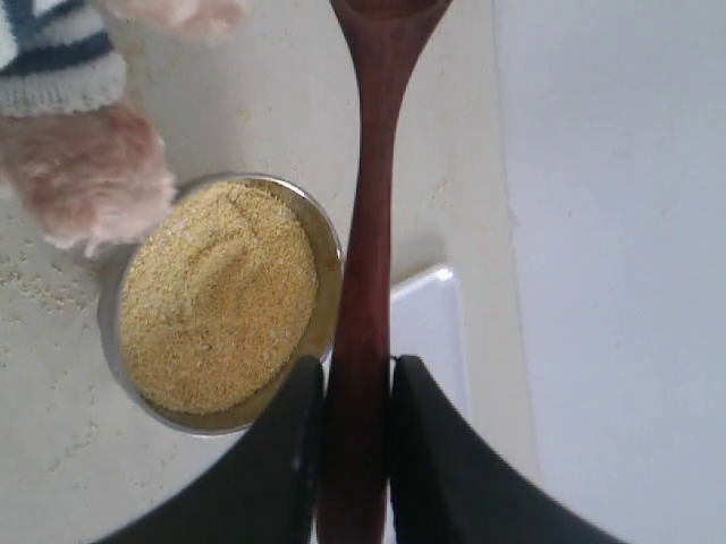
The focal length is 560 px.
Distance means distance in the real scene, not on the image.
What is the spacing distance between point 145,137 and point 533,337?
561 millimetres

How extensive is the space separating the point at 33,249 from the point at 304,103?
19.2 centimetres

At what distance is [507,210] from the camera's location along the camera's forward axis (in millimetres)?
607

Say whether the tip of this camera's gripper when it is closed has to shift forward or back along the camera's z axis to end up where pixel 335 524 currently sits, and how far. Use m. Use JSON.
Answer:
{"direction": "back", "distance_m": 0.024}

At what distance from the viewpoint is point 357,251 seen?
113mm

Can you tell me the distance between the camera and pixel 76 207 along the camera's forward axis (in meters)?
0.17

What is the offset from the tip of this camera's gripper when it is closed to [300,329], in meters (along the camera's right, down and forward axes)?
(-0.036, 0.017, 0.220)

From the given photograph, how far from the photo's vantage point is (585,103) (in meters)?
0.51

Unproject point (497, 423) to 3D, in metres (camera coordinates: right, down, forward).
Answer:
(0.154, 0.197, 0.633)

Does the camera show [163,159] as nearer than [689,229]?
Yes

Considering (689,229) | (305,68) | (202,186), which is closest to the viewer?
(202,186)

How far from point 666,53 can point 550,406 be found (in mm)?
413

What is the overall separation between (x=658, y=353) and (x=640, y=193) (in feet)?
0.53

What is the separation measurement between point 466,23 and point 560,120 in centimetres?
12.8

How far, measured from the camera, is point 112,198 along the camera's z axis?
17.1 cm

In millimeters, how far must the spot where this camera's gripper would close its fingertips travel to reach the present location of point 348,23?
91

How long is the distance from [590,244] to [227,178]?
0.41m

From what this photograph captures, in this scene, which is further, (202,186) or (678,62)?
(678,62)

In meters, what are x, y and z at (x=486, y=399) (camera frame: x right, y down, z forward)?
(0.137, 0.164, 0.611)

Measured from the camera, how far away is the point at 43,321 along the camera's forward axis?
282 millimetres

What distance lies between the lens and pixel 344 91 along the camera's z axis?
41.1 centimetres

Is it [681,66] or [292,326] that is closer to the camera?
[292,326]

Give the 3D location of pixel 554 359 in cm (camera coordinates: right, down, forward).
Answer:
(22.3, 12.8, 64.6)

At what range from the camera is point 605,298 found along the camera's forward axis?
1.867ft

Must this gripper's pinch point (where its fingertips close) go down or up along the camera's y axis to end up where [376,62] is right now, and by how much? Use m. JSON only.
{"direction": "up", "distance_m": 0.077}

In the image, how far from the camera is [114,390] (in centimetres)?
31.3

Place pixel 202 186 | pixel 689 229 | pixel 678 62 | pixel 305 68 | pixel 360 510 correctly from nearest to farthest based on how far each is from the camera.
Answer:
pixel 360 510, pixel 202 186, pixel 305 68, pixel 678 62, pixel 689 229
